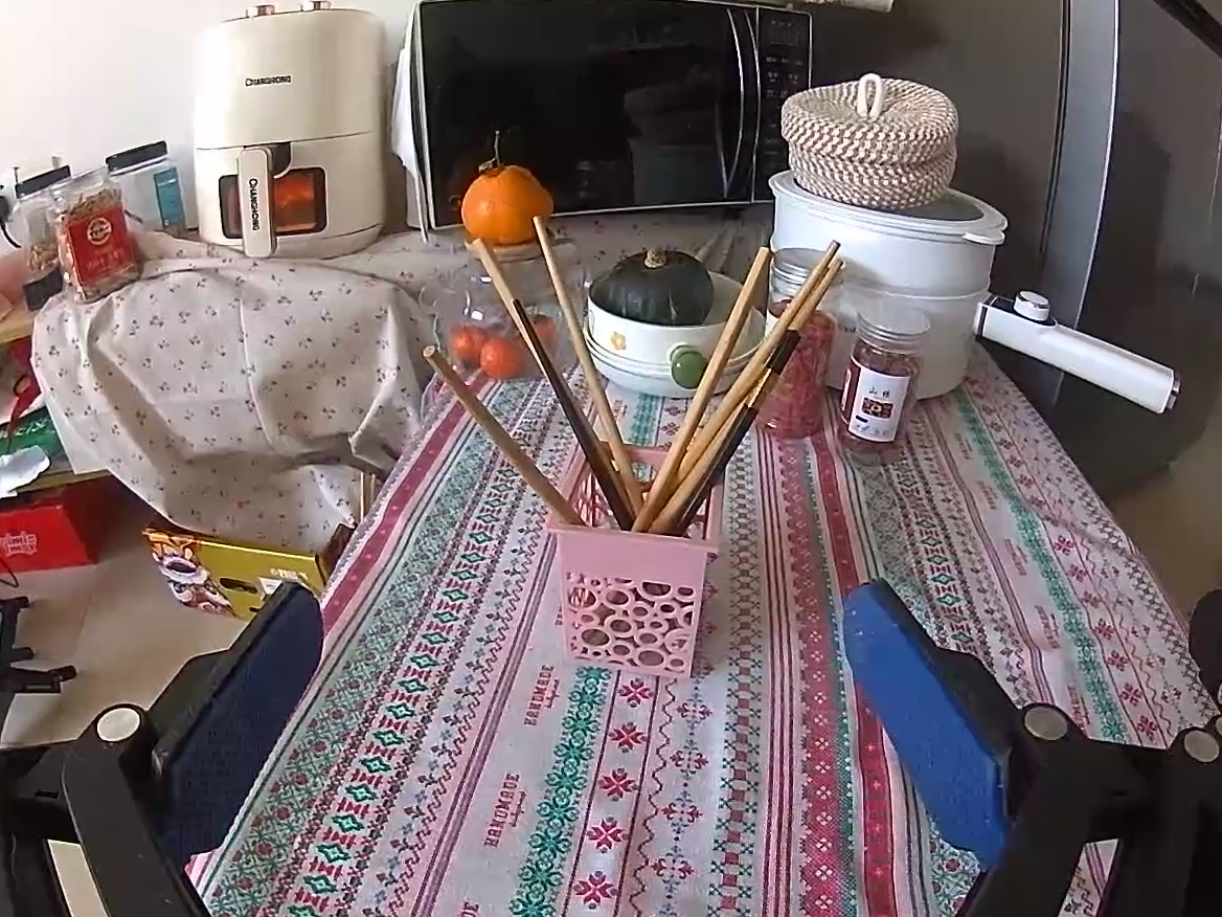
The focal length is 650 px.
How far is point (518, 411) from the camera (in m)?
0.558
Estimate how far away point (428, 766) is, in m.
0.273
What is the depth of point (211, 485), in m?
0.700
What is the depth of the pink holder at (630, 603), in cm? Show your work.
Real size ≈ 6.8 cm
Edges: (558, 555), (704, 582)
Size in the image = √((704 - 558)² + (582 - 555)²) = 148 px
Distance = focal length · real size / size in the image = 650 · 6.8 / 148 = 29.9 cm
